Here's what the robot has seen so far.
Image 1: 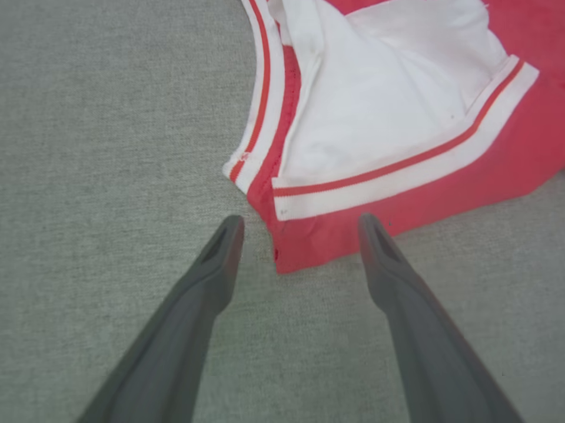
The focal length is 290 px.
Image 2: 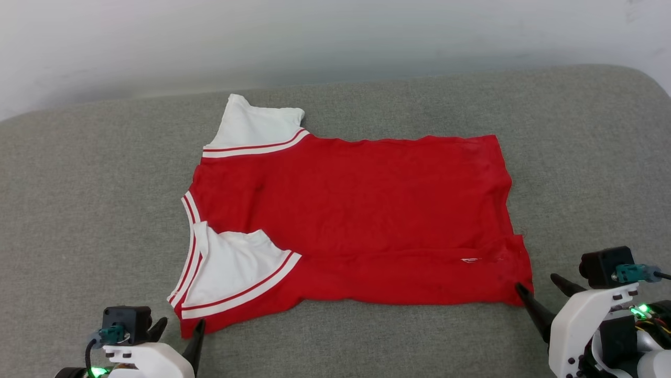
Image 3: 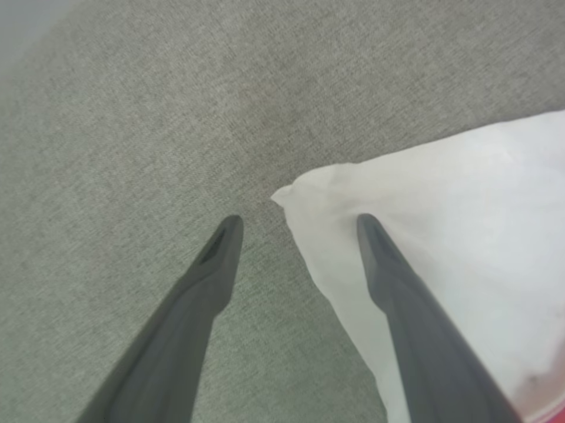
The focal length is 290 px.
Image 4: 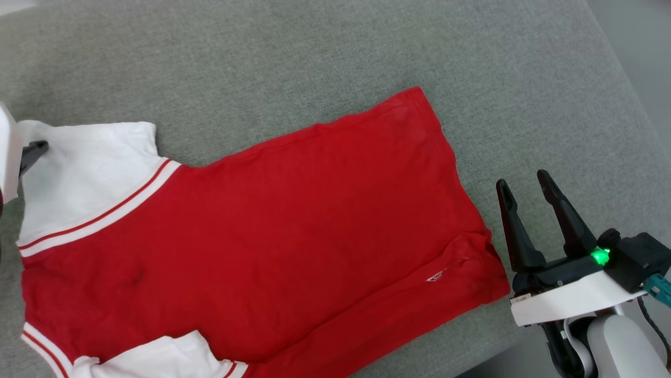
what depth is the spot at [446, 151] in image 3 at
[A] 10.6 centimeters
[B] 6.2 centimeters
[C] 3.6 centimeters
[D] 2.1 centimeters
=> [A] 10.6 centimeters
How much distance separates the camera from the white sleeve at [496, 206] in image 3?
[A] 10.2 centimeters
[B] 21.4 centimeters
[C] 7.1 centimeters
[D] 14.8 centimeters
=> [A] 10.2 centimeters
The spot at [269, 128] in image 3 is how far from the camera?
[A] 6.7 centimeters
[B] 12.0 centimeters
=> [B] 12.0 centimeters
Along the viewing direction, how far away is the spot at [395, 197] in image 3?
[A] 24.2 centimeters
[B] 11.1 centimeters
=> [B] 11.1 centimeters
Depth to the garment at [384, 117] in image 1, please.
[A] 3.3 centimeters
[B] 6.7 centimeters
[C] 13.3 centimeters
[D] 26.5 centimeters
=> [C] 13.3 centimeters
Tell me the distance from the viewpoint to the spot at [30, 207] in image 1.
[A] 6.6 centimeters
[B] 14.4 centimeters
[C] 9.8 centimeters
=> [B] 14.4 centimeters
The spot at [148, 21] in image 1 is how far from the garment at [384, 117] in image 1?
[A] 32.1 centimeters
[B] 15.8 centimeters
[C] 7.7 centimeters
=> [B] 15.8 centimeters
